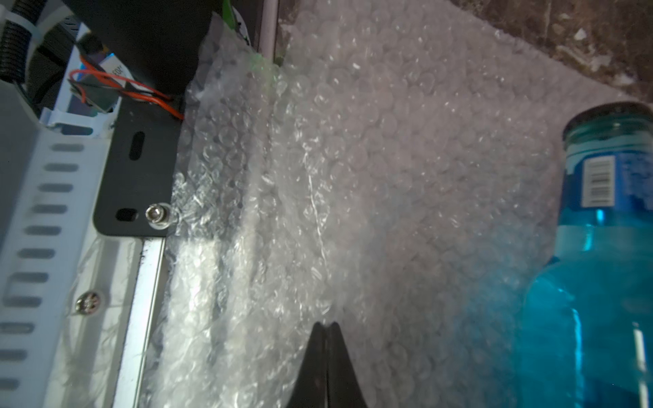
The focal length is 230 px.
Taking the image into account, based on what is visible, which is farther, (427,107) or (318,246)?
(427,107)

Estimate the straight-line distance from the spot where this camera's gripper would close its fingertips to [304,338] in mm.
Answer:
23

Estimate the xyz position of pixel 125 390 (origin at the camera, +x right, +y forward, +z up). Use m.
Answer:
(-0.092, 0.105, -0.080)

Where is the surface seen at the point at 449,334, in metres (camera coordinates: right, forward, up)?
(0.063, 0.115, -0.061)

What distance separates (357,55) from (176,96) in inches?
4.39

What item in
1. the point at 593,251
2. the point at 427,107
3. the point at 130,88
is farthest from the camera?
the point at 427,107

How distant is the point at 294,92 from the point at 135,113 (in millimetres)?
88

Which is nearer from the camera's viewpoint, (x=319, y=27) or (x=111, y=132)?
(x=111, y=132)

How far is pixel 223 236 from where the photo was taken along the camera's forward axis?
0.12 metres

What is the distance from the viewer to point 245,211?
0.410 feet

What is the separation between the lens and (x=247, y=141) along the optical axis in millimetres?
133

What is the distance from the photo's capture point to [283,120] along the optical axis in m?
0.14

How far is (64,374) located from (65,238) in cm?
6.0

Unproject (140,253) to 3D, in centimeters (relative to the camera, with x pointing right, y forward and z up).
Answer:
(-9.5, 11.8, -2.3)

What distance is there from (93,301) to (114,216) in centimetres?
4.0

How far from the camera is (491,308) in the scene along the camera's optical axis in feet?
0.39

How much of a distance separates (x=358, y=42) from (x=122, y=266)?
18.5 cm

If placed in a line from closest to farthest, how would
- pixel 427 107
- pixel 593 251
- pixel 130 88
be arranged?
pixel 593 251 → pixel 130 88 → pixel 427 107

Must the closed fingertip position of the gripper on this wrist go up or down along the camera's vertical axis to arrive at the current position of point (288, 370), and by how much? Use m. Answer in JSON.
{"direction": "down", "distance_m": 0.024}

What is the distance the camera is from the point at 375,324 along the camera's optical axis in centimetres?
11.5

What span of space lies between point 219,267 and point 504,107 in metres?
0.19

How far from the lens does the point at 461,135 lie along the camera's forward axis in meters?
0.14

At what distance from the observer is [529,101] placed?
0.15m

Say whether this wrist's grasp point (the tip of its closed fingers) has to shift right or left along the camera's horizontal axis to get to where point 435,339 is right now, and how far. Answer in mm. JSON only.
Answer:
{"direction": "right", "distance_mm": 55}

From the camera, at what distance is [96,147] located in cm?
12.7

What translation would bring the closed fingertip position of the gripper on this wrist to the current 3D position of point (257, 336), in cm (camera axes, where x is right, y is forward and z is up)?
(-3.3, 1.7, -1.0)
